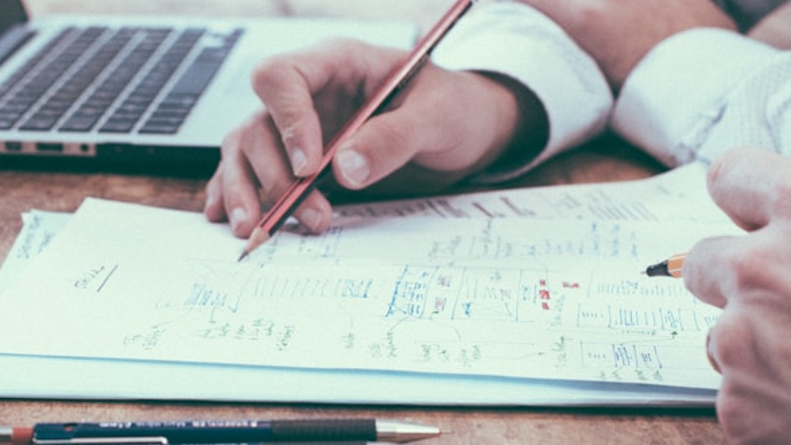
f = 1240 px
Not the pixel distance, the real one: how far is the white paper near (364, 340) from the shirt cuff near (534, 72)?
22.6 centimeters.
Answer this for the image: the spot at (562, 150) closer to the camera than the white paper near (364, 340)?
No.
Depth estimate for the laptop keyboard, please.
65.8 centimeters.
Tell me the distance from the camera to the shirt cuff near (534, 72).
59.2 centimeters.
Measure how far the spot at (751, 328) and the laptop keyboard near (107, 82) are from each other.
38.5 centimeters.
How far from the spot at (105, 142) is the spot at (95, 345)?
18.2 centimeters.
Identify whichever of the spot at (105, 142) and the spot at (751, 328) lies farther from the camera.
The spot at (105, 142).
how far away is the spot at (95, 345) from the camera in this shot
42.4 centimeters.
